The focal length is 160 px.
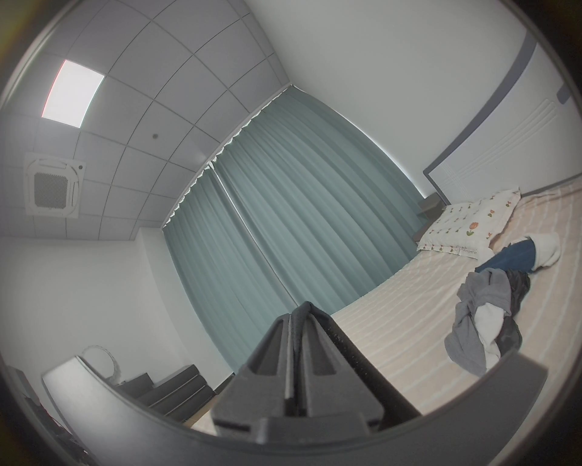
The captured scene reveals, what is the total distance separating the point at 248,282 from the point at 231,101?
2.302m

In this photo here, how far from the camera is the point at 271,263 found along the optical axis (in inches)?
68.39

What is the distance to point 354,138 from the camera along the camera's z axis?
148.1 cm

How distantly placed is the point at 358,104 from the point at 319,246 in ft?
4.651

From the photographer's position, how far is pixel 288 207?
1.694 metres

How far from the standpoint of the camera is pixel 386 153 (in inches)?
52.96

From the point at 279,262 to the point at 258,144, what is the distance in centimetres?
151.3

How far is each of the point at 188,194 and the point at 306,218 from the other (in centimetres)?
204.6

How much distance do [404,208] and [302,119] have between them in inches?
60.74

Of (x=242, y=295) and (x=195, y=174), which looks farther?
(x=195, y=174)

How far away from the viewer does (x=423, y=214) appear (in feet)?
4.077

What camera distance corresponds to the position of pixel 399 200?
4.363ft

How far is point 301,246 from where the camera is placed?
1.634 m

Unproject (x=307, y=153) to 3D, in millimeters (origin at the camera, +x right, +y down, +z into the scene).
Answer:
(189, -891, 1647)

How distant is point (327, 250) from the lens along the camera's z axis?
5.066 ft

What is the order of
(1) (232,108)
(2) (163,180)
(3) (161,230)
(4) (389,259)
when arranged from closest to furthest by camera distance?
(4) (389,259)
(1) (232,108)
(2) (163,180)
(3) (161,230)

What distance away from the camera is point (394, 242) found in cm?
133.5

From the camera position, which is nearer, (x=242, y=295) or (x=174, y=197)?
(x=242, y=295)

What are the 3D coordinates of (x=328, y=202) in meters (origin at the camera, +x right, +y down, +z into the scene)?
(0.383, -0.311, 1.558)

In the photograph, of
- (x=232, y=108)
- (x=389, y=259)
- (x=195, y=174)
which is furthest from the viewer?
(x=195, y=174)

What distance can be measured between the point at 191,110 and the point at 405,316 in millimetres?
2578

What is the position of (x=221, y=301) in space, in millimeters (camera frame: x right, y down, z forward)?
(-952, 944, 1973)
